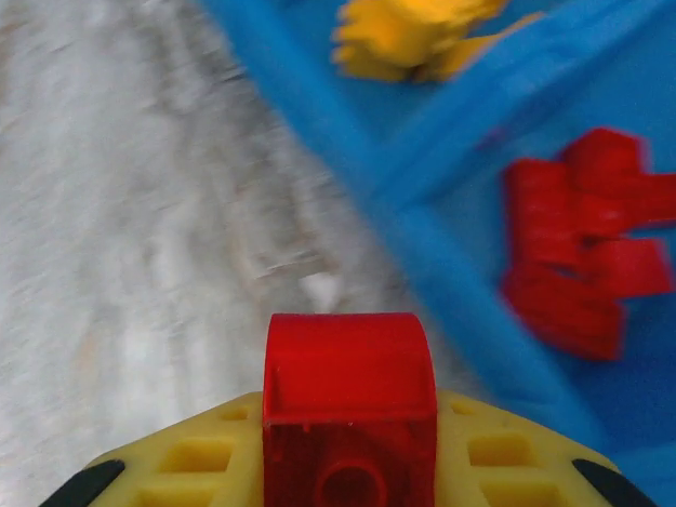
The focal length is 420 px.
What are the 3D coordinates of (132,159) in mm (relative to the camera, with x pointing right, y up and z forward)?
(-106, 48, 217)

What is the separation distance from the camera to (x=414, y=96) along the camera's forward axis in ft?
0.880

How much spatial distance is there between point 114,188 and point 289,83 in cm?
10.2

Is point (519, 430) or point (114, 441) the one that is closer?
point (519, 430)

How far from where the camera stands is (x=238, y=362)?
0.657 ft

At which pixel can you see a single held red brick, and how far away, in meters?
(349, 400), 0.069 meters

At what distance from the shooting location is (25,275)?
0.190 meters

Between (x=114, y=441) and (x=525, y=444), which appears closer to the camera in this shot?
(x=525, y=444)

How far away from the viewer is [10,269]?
0.189 m

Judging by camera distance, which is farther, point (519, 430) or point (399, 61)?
point (399, 61)

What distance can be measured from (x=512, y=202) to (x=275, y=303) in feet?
0.496

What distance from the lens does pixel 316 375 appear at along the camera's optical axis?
0.070m

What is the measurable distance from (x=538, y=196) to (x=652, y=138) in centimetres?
12.0

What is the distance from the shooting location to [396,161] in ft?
0.566

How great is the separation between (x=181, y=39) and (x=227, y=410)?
0.235m

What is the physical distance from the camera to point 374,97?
10.26 inches

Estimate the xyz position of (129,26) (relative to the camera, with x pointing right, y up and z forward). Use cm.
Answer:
(-11.9, 12.9, 23.9)

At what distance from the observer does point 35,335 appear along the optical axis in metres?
0.184
